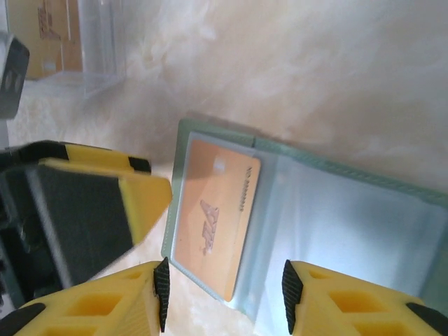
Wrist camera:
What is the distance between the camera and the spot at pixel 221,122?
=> It's 17.2 centimetres away.
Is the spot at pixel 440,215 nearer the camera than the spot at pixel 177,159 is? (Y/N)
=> Y
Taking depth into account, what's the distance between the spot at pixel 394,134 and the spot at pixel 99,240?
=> Close to 13.3 centimetres.
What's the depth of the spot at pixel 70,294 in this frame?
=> The depth is 6.8 centimetres.
